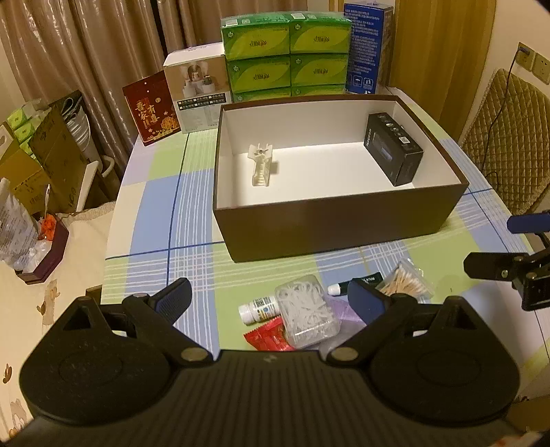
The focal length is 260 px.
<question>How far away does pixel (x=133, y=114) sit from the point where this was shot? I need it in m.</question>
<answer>0.476 meters</answer>
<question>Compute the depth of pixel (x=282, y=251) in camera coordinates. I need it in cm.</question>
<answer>34.8 centimeters</answer>
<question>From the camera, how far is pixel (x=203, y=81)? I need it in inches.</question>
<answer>18.6 inches</answer>
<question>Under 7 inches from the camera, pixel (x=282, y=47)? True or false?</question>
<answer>false</answer>
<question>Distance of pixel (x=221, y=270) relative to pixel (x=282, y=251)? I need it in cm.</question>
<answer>9.3 centimeters</answer>
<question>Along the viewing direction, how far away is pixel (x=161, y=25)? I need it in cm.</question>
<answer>97.9 centimeters</answer>
